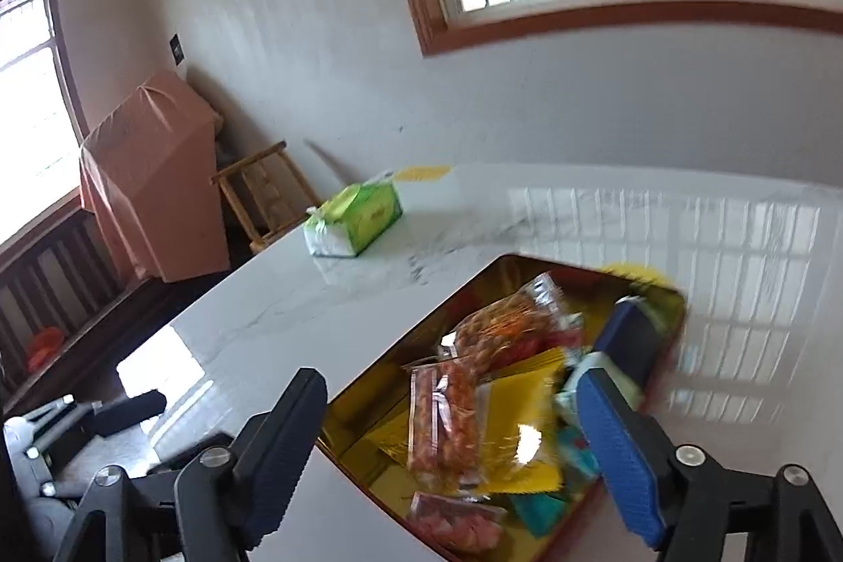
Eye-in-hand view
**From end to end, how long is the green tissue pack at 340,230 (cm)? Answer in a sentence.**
The length of the green tissue pack at 340,230 is about 15.6 cm.

